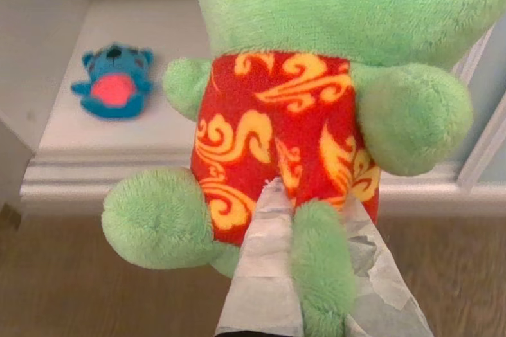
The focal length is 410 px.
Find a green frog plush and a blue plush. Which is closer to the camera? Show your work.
Green frog plush: at (326, 102), depth ≈ 13.0 cm
Blue plush: at (114, 92), depth ≈ 78.3 cm
Comparison: 13.0 < 78.3
Closer: green frog plush
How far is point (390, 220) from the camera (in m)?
0.781
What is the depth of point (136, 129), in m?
0.824
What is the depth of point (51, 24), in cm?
86.1
